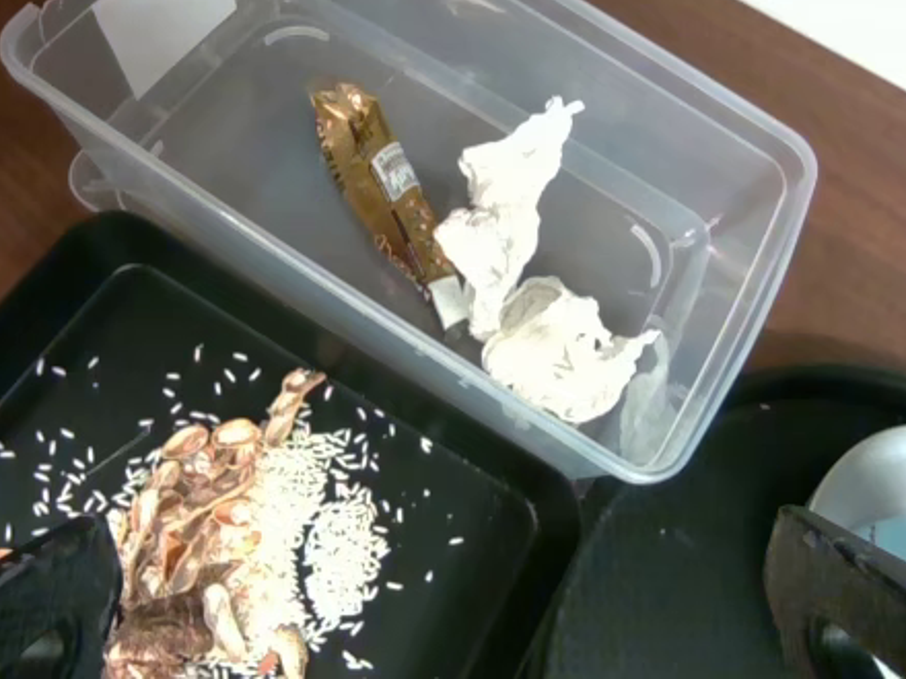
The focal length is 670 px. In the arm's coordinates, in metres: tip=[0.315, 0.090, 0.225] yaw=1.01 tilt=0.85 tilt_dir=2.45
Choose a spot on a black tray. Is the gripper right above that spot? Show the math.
Black tray: pixel (124, 301)
Spot straight below the gripper: (373, 568)
Offset right in the image ≈ -0.130 m
Offset up in the image ≈ 0.124 m
Image right, in the arm's axes = (cos(yaw), sin(yaw)) = (cos(1.01), sin(1.01)) = (0.532, 0.847)
Image up, in the arm's axes = (-sin(yaw), cos(yaw)) = (-0.847, 0.532)
Move = offset right * image right + offset up * image up = -0.130 * (0.532, 0.847) + 0.124 * (-0.847, 0.532) = (-0.174, -0.044) m
Target = tip + move = (0.315, 0.090) + (-0.174, -0.044) = (0.141, 0.046) m
Length of the move = sqrt((-0.174)^2 + (-0.044)^2) = 0.179 m
Lined up (within 0.02 m)? 0.179 >= 0.02, so no
